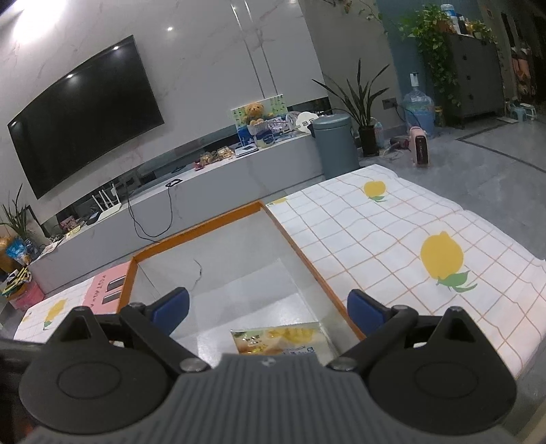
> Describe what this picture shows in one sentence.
A black gripper is held over an open box with a shiny packet inside, on a table in a room with a wall-mounted TV and several plants.
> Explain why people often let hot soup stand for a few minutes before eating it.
It lets the soup cool so that it doesn't burn the mouth.
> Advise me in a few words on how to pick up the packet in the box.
Pinch an edge gently, without crushing it.
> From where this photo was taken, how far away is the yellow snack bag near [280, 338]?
about 23.7 cm
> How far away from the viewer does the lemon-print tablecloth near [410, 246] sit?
about 34.5 cm
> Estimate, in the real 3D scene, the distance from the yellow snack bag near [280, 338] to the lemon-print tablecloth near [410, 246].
about 24.3 cm
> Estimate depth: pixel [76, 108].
about 117.7 cm
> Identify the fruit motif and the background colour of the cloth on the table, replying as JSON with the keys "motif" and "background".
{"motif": "lemon", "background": "white"}
